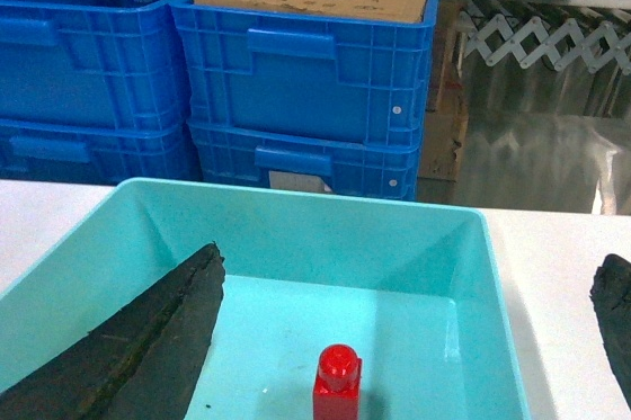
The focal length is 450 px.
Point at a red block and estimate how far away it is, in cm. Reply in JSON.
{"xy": [336, 384], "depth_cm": 29.7}
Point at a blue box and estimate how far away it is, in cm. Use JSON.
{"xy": [473, 252], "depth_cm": 37.7}
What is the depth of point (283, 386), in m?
0.34
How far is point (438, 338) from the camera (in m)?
0.39
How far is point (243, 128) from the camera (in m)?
0.61
